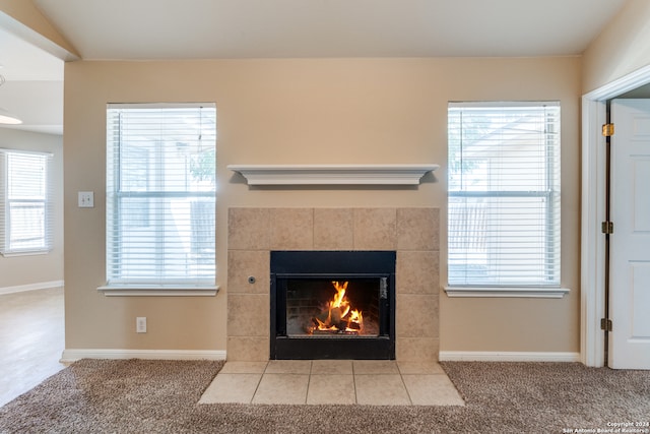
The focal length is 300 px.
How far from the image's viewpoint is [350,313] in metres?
2.38

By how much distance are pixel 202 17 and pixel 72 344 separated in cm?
251

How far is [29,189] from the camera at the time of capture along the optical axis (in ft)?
14.4

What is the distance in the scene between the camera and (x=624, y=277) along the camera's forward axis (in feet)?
6.93

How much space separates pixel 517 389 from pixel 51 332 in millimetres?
3876

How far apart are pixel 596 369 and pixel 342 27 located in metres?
2.90

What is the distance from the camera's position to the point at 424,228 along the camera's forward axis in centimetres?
223

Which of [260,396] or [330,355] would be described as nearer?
[260,396]

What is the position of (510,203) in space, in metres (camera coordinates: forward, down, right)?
(2.25, -0.10, 1.37)

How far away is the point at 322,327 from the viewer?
236cm

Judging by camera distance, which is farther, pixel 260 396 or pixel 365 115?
pixel 365 115

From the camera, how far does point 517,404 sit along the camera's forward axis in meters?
1.74

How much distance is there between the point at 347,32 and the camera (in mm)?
2045

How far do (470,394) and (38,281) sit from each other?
5712 mm

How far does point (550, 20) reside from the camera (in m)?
1.97

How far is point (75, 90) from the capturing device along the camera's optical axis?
2.24m

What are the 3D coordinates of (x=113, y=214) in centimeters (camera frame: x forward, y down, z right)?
(229, -2, -159)

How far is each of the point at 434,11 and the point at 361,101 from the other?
0.69m

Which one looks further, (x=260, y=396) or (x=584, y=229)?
(x=584, y=229)

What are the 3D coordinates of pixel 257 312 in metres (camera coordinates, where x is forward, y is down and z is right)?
(2.25, 0.71, -0.50)

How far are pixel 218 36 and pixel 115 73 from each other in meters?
0.86
